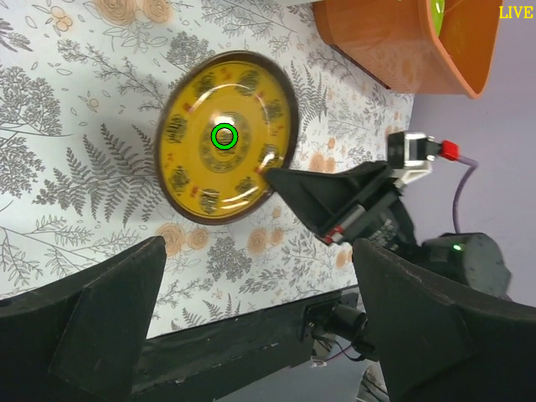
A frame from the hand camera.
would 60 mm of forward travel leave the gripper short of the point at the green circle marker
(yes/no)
yes

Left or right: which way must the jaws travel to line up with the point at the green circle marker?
left

